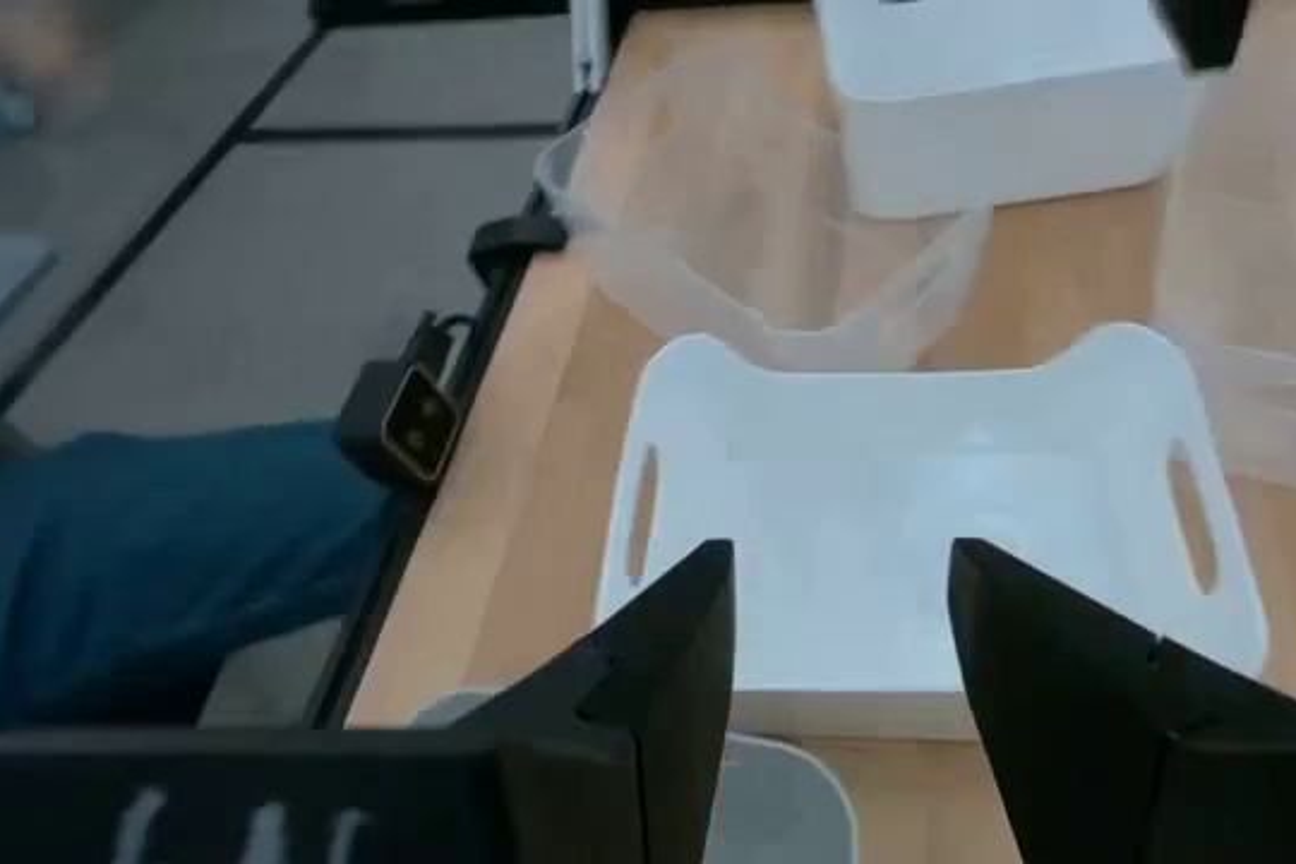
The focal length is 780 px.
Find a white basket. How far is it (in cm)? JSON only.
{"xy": [920, 529], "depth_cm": 33.0}
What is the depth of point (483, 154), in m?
2.002
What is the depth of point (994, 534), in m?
0.325
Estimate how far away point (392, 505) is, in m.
0.367
